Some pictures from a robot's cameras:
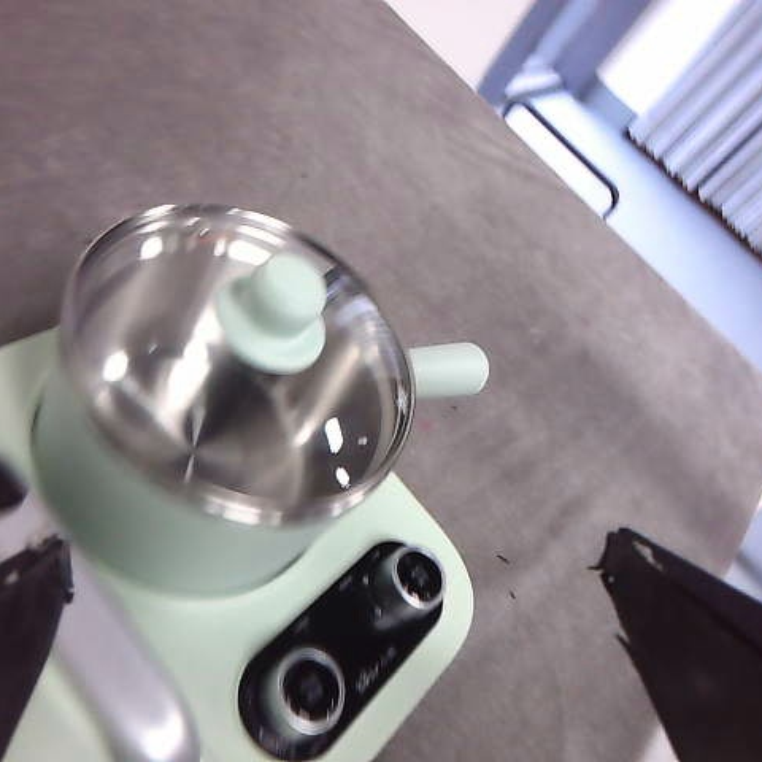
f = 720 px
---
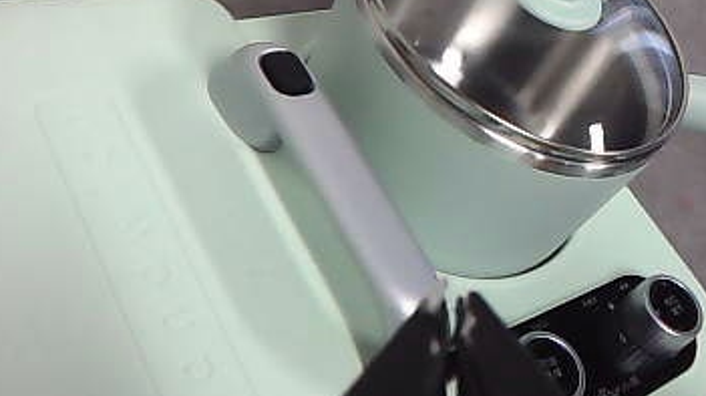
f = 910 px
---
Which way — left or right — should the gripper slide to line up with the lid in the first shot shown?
left
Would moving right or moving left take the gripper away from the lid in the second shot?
left
